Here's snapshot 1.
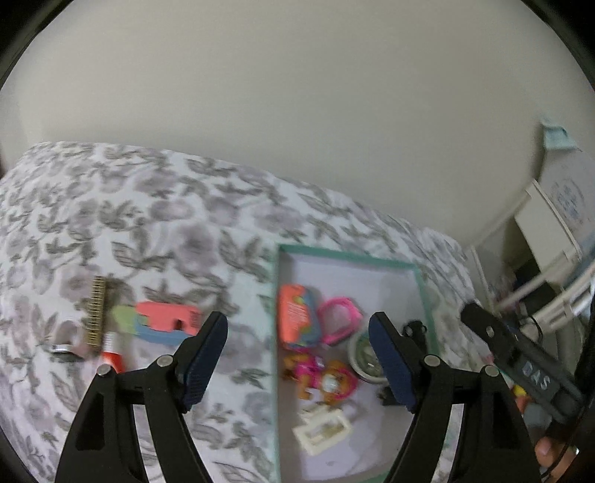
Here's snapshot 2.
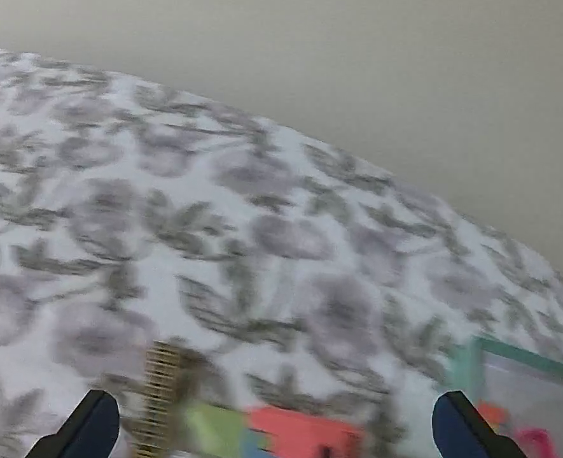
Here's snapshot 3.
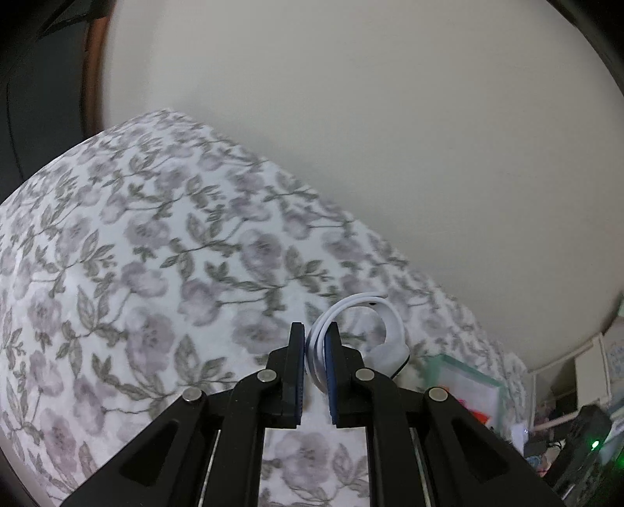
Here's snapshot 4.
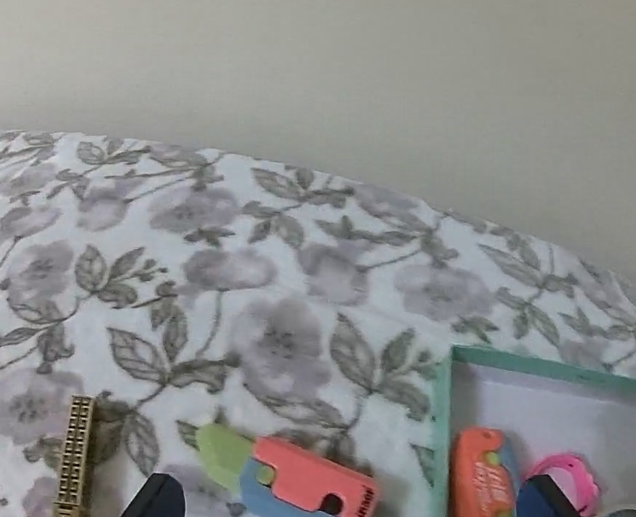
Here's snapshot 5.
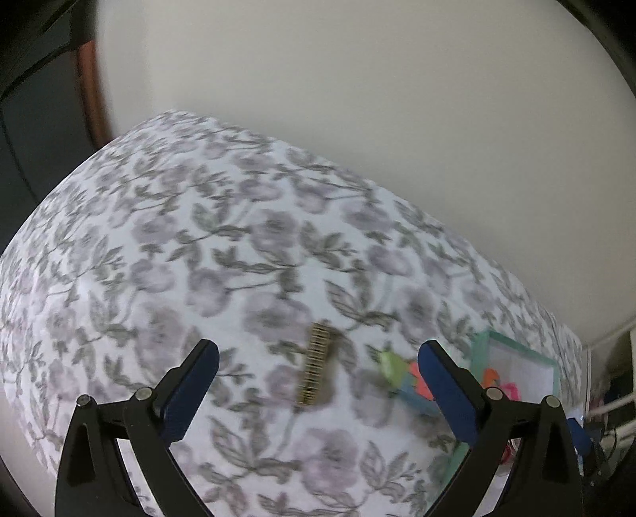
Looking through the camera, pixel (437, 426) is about 0.22 m away.
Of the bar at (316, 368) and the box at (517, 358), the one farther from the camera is the box.
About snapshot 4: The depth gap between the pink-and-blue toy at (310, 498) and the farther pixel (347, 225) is 0.17 m.
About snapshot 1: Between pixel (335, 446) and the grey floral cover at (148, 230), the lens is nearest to pixel (335, 446).
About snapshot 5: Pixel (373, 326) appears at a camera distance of 0.27 m.
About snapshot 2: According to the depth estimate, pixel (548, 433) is 0.25 m from the camera.
